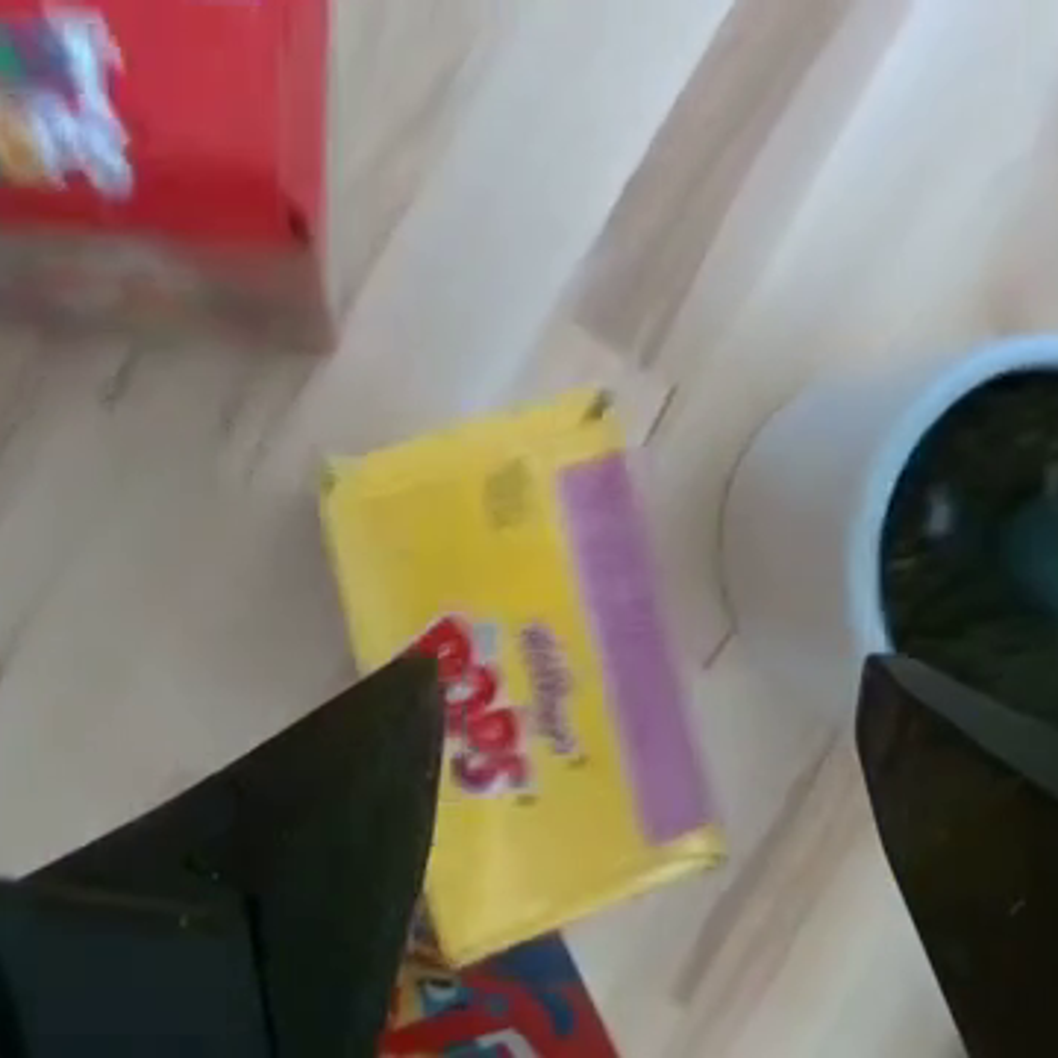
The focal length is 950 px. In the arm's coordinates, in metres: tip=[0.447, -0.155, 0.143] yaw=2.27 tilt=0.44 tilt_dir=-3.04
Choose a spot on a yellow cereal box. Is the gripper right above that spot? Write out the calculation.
Yellow cereal box: at (518, 512)
Going straight down, the gripper lands at: (467, 605)
Gap right in the picture ≈ -0.007 m, ignoring height (the point only appears right of the landing spot because of the viewpoint)
Gap up in the picture ≈ 0.021 m
Picture right, in the arm's axes = (cos(yaw), sin(yaw)) = (cos(2.27), sin(2.27)) = (-0.644, 0.765)
Picture up, in the arm's axes = (-sin(yaw), cos(yaw)) = (-0.765, -0.644)
Move = gap right × picture right + gap up × picture up = -0.007 × (-0.644, 0.765) + 0.021 × (-0.765, -0.644) = (-0.012, -0.019) m
Goal = tip + move = (0.447, -0.155) + (-0.012, -0.019) = (0.435, -0.174) m
Length of the move = √((-0.012)² + (-0.019)²) = 0.022 m
Lined up (within 0.02 m)? 0.022 ≥ 0.02, so no
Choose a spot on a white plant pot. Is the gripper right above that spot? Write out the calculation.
White plant pot: at (833, 451)
Going straight down, the gripper lands at: (467, 605)
Gap right in the picture ≈ 0.073 m
Gap up in the picture ≈ 0.037 m
Picture right, in the arm's axes = (cos(yaw), sin(yaw)) = (cos(2.27), sin(2.27)) = (-0.644, 0.765)
Picture up, in the arm's axes = (-sin(yaw), cos(yaw)) = (-0.765, -0.644)
Move = gap right × picture right + gap up × picture up = 0.073 × (-0.644, 0.765) + 0.037 × (-0.765, -0.644) = (-0.075, 0.032) m
Goal = tip + move = (0.447, -0.155) + (-0.075, 0.032) = (0.372, -0.123) m
Length of the move = √((-0.075)² + 0.032²) = 0.082 m
Lined up (within 0.02 m)? 0.082 ≥ 0.02, so no
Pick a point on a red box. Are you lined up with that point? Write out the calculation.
Red box: at (48, 157)
Going straight down, the gripper lands at: (467, 605)
Gap right in the picture ≈ -0.068 m
Gap up in the picture ≈ 0.061 m
Picture right, in the arm's axes = (cos(yaw), sin(yaw)) = (cos(2.27), sin(2.27)) = (-0.644, 0.765)
Picture up, in the arm's axes = (-sin(yaw), cos(yaw)) = (-0.765, -0.644)
Move = gap right × picture right + gap up × picture up = -0.068 × (-0.644, 0.765) + 0.061 × (-0.765, -0.644) = (-0.003, -0.091) m
Goal = tip + move = (0.447, -0.155) + (-0.003, -0.091) = (0.444, -0.246) m
Length of the move = √((-0.003)² + (-0.091)²) = 0.091 m
Lined up (within 0.02 m)? 0.091 ≥ 0.02, so no
